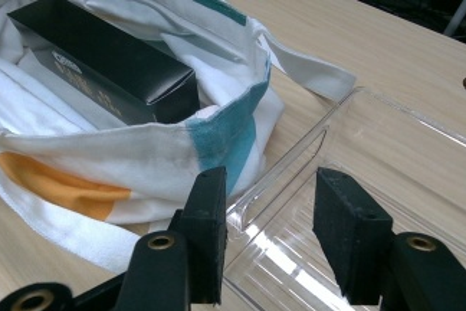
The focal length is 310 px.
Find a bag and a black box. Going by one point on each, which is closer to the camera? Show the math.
Bag: at (87, 176), depth: about 19.6 cm
Black box: at (131, 78), depth: about 23.0 cm
Comparison: 19.6 < 23.0
Answer: bag
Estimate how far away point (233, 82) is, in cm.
24.2
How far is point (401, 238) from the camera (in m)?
0.071
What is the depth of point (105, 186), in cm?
19.7
